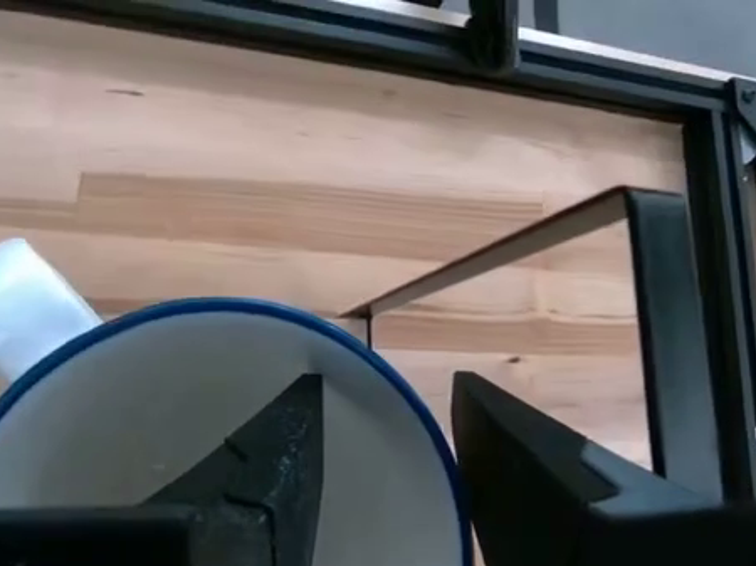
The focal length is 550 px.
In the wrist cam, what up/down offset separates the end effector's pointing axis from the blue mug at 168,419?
down 4 mm
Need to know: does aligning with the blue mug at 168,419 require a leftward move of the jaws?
yep
